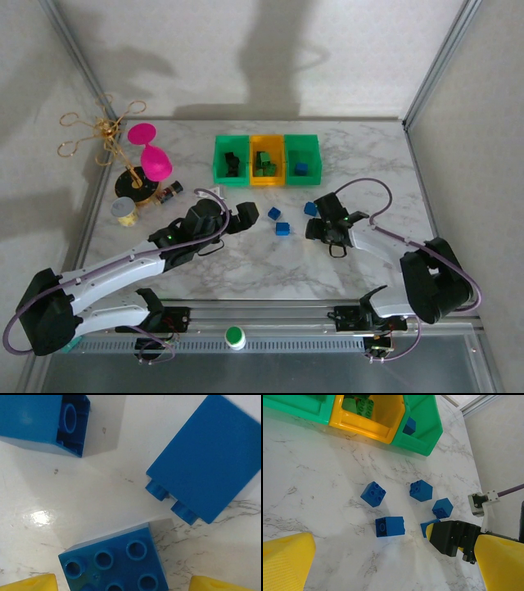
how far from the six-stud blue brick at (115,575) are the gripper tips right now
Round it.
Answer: 1 centimetre
